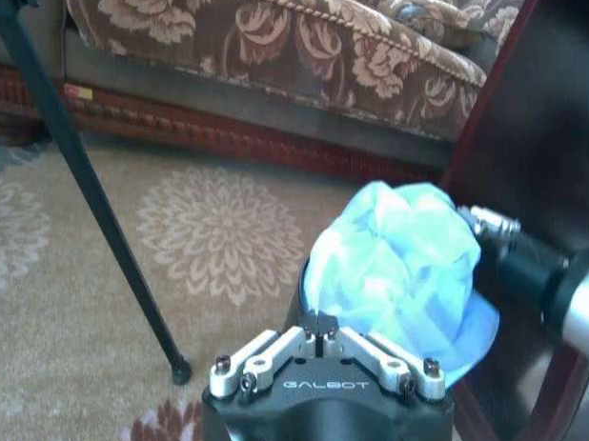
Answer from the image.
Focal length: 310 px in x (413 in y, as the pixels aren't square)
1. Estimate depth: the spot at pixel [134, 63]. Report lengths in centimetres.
76.6
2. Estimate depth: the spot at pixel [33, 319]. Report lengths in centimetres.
54.0
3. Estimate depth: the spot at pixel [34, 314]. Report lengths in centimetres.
54.5
